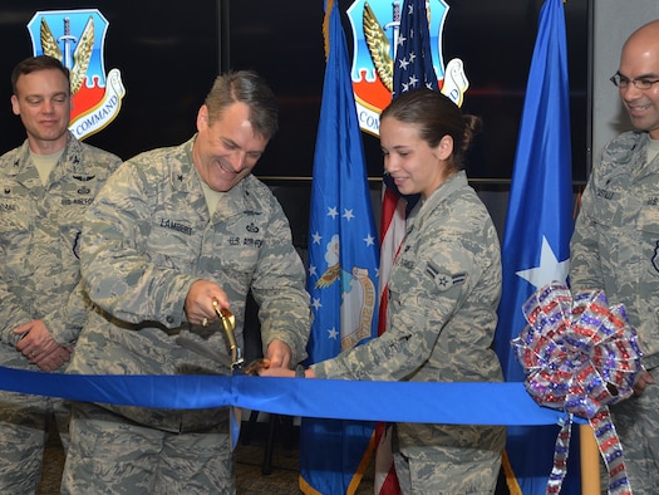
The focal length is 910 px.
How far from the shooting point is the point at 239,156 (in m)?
2.43

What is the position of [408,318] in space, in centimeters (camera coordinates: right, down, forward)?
(19, 17, 218)

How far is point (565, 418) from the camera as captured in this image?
72.0 inches

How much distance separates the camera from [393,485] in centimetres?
337

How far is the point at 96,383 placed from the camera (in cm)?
225

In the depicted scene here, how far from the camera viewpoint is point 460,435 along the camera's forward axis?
2.30 m

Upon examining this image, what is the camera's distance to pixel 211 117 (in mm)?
2450

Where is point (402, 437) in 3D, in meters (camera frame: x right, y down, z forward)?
(0.19, 0.49, 2.35)

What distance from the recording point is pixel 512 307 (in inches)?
127

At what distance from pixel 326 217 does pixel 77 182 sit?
3.09 feet

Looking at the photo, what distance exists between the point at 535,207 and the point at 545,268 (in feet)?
0.73

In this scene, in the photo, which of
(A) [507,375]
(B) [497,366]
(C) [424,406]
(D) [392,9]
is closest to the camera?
(C) [424,406]

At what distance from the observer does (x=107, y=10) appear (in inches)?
181

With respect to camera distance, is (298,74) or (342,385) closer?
(342,385)

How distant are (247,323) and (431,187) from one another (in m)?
2.39

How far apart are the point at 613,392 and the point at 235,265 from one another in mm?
1180

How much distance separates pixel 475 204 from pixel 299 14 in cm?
224

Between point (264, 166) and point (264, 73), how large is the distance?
0.44 metres

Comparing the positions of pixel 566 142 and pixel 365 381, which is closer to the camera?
pixel 365 381

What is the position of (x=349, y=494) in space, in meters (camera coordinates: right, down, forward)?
(0.08, 0.97, 3.56)

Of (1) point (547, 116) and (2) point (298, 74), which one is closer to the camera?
(1) point (547, 116)

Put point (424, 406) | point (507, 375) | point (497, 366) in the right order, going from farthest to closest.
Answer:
1. point (507, 375)
2. point (497, 366)
3. point (424, 406)

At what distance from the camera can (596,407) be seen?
1744mm
